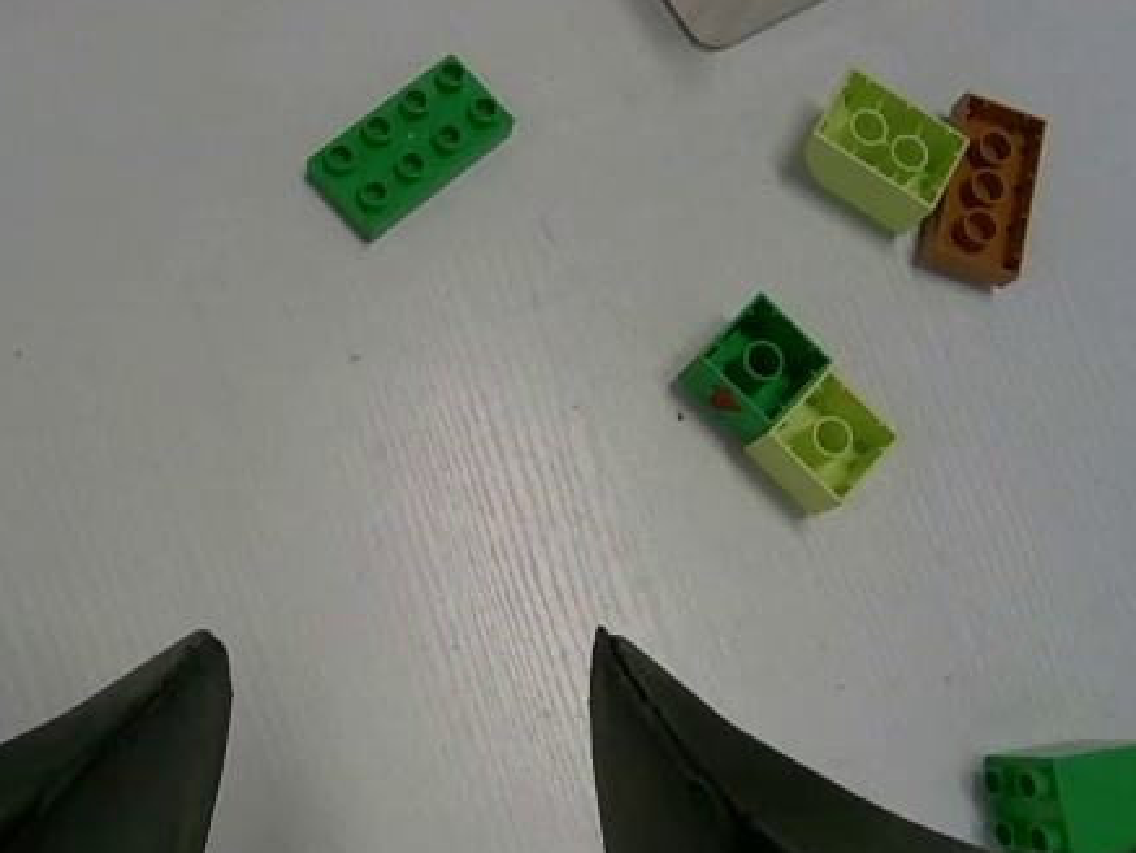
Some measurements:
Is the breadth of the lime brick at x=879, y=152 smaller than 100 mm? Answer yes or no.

yes

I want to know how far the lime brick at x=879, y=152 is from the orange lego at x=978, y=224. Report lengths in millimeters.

It's about 48 mm.

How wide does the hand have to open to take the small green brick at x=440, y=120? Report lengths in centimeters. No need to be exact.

Best guess: 3 cm.

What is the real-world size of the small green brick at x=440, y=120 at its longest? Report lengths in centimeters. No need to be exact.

Probably 7 cm.

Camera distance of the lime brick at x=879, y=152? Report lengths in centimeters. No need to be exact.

34 cm or so.

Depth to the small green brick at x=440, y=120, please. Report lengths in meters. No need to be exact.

I'd say 0.33 m.

